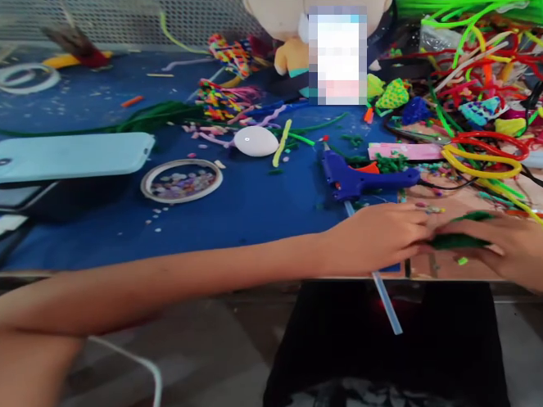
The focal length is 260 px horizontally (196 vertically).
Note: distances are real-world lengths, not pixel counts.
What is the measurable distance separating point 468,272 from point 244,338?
109.4 centimetres

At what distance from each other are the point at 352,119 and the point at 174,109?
29.1 cm

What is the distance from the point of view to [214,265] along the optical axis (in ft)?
0.810

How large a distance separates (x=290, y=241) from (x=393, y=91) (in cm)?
34.3

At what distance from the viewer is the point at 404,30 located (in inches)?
16.28

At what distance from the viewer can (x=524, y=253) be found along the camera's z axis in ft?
0.489

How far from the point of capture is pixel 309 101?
445mm

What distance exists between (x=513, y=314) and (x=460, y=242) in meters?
1.134

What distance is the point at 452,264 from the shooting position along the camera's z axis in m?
0.228

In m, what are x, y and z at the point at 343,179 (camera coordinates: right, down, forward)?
(0.082, -0.038, 0.307)

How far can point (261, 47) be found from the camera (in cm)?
56.8

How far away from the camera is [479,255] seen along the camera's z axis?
19.4 cm

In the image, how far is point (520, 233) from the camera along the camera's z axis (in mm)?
153

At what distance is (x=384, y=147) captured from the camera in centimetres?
33.3

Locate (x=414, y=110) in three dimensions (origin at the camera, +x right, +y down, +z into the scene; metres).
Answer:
(0.207, -0.190, 0.344)

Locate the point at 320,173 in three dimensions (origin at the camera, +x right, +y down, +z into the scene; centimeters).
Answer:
(6.1, -5.1, 34.4)

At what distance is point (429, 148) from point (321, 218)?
0.204 metres

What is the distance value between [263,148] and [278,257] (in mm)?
222
